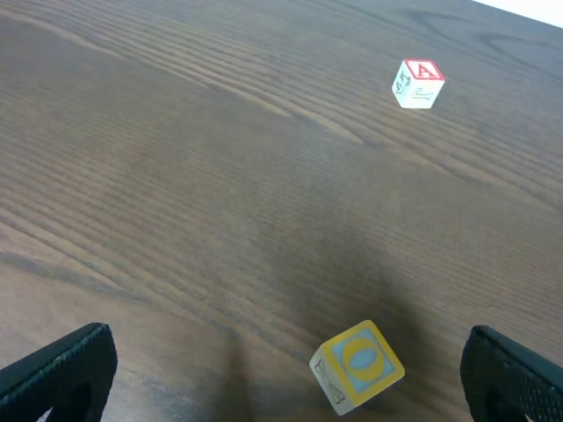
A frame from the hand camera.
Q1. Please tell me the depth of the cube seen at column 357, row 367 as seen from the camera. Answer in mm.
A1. Maybe 170 mm.

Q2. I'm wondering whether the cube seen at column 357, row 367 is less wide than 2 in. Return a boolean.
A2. true

